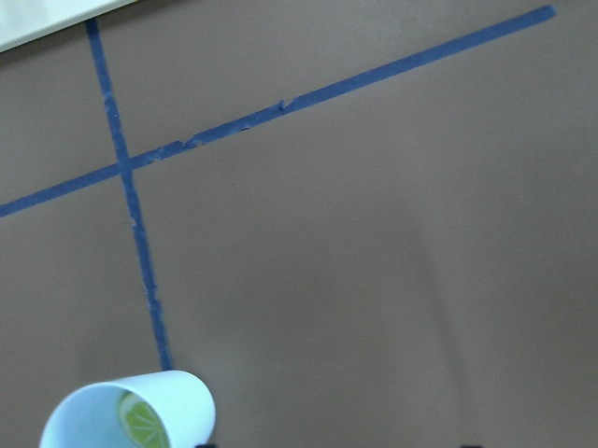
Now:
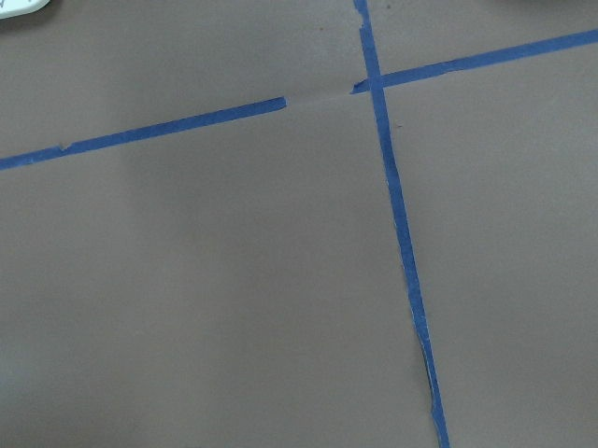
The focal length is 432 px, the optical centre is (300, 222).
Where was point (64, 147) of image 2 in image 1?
[282, 106]
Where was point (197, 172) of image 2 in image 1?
[452, 107]
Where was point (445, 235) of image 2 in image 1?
out of view
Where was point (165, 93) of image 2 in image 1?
[398, 27]
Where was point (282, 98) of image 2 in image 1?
[544, 8]
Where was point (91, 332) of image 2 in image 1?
[344, 316]
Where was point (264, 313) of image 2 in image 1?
[572, 263]
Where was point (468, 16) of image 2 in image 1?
out of view
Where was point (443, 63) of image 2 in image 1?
out of view
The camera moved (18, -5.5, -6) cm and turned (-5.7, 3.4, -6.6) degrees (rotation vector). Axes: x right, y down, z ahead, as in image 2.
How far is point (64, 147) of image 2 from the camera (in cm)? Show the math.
Same point in image 1: (282, 106)
Lens distortion: small
Corrected for the turn = (282, 106) rotated by (5.7, -3.4, 6.6) degrees = (272, 55)
Disparity in x = 272 - 64 = 208 px
Pixels from centre = 272 - 300 = -28 px
Depth = (focal length × move right - pixels from centre × move ahead) / disparity = (432 × 18 - (-28) × (-6)) / 208 = (7776 - 168) / 208 = 7608 / 208 = 36.6 cm
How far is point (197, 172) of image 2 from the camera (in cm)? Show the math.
Same point in image 1: (452, 107)
Lens distortion: small
Corrected for the turn = (452, 107) rotated by (5.7, -3.4, 6.6) degrees = (443, 80)
Disparity in x = 443 - 197 = 246 px
Pixels from centre = 443 - 300 = 143 px
Depth = (focal length × move right - pixels from centre × move ahead) / disparity = (432 × 18 - 143 × (-6)) / 246 = (7776 - (-858)) / 246 = 8634 / 246 = 35.1 cm
